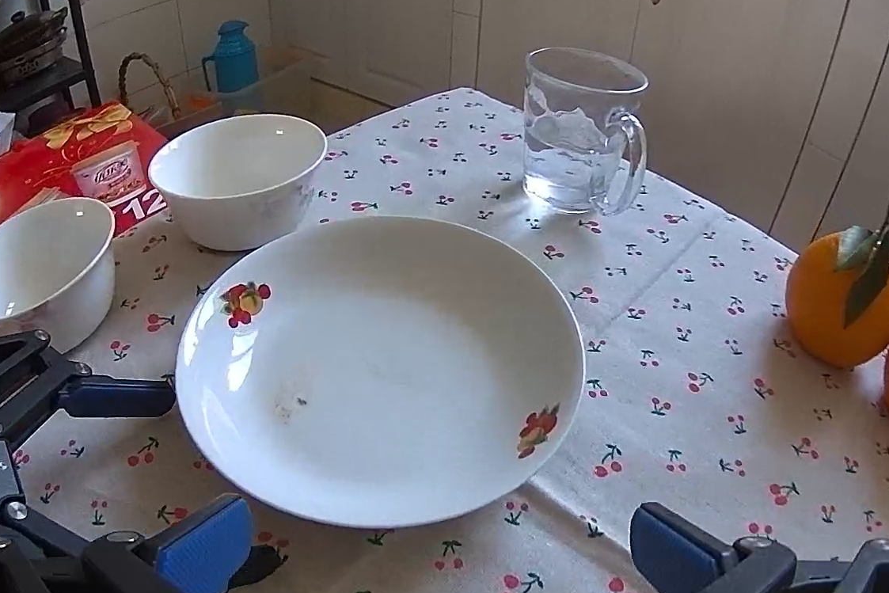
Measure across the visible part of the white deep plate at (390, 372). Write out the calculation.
True span: about 17.7 cm
Edges: (176, 372), (583, 372)
Span in pixels = 583 - 176 = 407 px
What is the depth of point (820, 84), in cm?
76.0
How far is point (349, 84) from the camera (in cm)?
157.8
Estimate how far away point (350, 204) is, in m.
0.379
